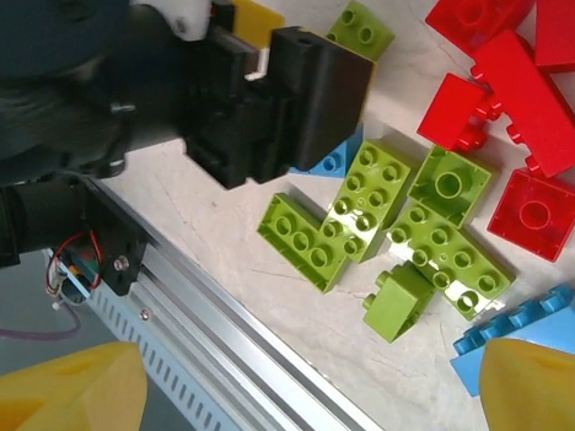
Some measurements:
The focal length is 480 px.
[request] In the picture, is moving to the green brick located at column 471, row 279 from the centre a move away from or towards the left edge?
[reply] away from
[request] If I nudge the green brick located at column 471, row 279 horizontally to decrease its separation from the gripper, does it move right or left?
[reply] left
